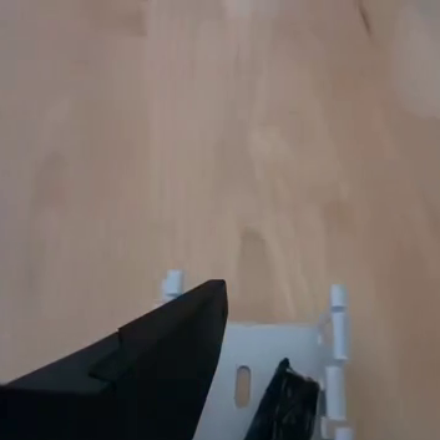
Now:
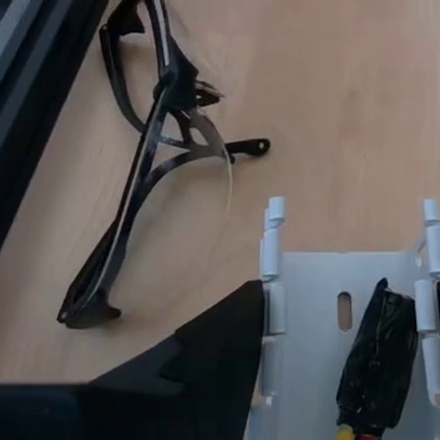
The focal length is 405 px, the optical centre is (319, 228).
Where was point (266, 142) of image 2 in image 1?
out of view
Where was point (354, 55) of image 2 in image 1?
[51, 114]
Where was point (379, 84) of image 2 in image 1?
[83, 143]
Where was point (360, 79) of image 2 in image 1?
[60, 140]
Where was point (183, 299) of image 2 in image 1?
out of view
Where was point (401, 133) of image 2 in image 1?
[112, 195]
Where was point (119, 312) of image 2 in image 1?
out of view
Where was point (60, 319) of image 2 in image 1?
out of view
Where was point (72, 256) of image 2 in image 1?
out of view
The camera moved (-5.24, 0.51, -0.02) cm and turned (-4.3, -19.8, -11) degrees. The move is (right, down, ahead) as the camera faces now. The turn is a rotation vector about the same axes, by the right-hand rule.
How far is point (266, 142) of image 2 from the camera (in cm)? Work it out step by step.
In image 1: out of view, so can't triangulate
Depth ≈ 16.3 cm
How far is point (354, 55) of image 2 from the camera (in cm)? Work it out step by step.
In image 1: (51, 114)
Lens distortion: small
Corrected for the turn = (51, 114) rotated by (4.3, 19.8, 11) degrees = (241, 67)
Disparity in x = 241 − 354 = -113 px
Pixels from centre = 241 − 319 = -78 px
Depth = (focal length × move right − pixels from centre × move ahead) ÷ disparity = (405 × (-5.24) − (-78) × (-0.02)) ÷ (-113) = (-2122.2 − 1.56) ÷ (-113) = -2123.76 ÷ (-113) = 18.8 cm
